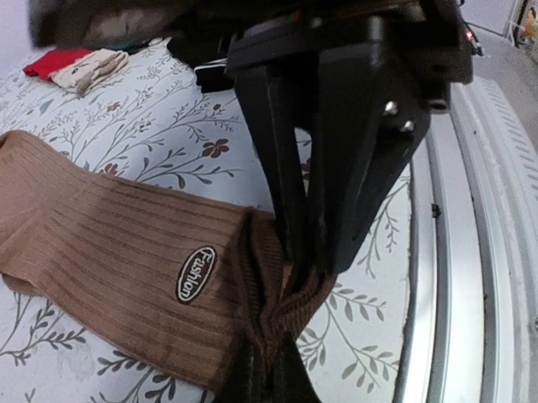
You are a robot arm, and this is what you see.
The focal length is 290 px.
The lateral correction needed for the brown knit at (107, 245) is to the left.
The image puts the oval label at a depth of twelve centimetres.
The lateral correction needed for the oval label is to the left.
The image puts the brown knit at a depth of thirteen centimetres.
